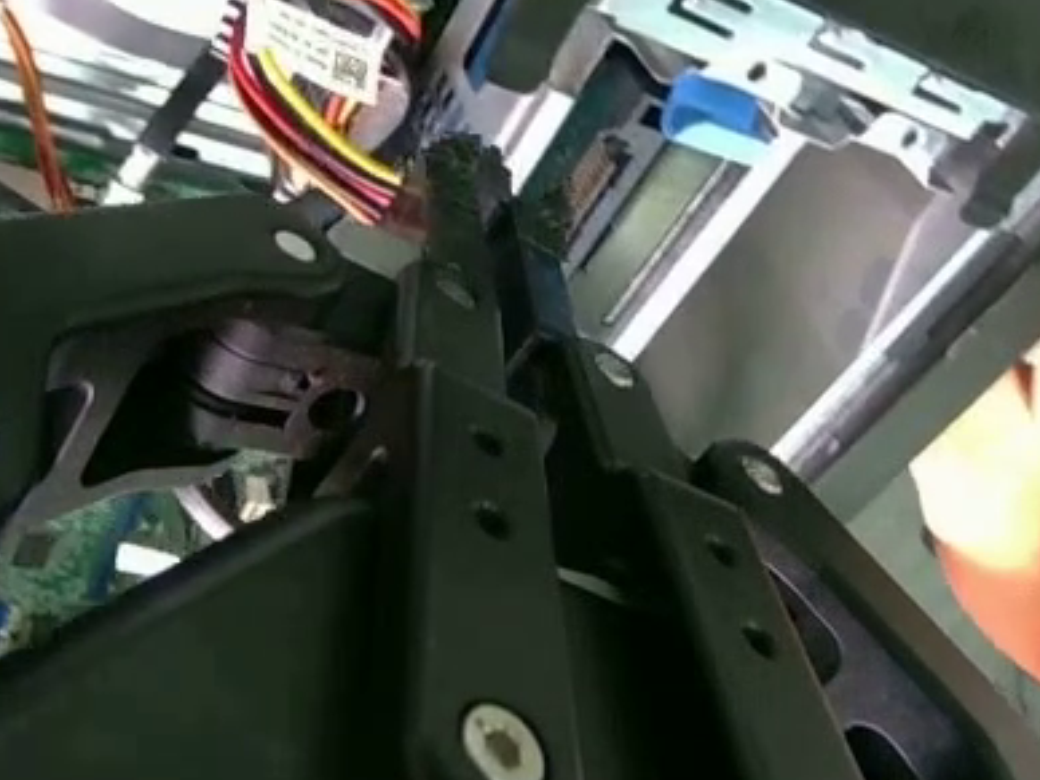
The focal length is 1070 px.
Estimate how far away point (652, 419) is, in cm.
12.0
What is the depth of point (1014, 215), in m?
0.182
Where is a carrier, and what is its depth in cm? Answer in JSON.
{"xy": [717, 103], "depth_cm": 16.6}
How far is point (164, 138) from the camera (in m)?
0.258
